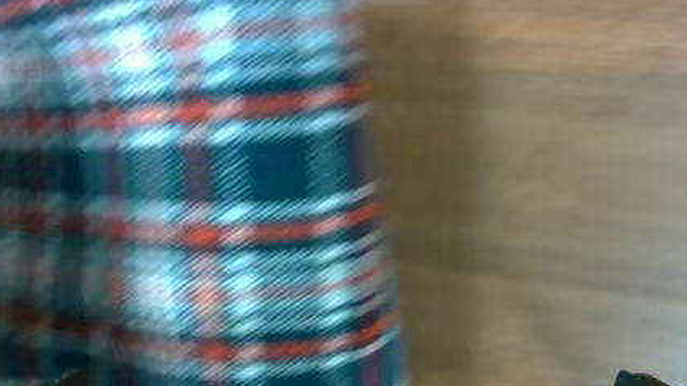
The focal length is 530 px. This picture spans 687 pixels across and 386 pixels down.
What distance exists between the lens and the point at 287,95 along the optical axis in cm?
14.1

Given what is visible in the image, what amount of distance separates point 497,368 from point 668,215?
8.9cm

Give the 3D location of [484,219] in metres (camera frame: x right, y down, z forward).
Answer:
(0.055, 0.010, 0.202)

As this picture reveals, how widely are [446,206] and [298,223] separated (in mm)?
76

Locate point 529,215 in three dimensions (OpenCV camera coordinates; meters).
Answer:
(0.071, 0.009, 0.198)

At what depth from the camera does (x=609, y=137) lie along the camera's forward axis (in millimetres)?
185

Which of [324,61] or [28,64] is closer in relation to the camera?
[324,61]

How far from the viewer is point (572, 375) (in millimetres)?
206

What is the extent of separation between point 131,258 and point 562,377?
0.556 ft

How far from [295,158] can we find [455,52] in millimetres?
83

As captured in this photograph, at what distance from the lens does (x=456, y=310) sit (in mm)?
213

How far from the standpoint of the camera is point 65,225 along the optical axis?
197 mm

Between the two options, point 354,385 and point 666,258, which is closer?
point 354,385

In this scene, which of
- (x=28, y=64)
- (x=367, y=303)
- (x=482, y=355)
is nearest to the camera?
(x=367, y=303)

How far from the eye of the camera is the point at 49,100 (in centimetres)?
18.7

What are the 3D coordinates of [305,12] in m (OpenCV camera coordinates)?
(-0.009, -0.046, 0.135)

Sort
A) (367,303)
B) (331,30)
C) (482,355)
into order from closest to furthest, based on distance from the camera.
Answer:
1. (331,30)
2. (367,303)
3. (482,355)

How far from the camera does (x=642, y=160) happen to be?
0.183m

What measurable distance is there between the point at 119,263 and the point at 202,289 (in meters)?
0.037

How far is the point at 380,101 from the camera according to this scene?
0.667ft

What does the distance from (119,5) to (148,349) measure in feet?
0.359

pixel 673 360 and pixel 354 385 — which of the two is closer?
pixel 354 385

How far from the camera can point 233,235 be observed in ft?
0.508
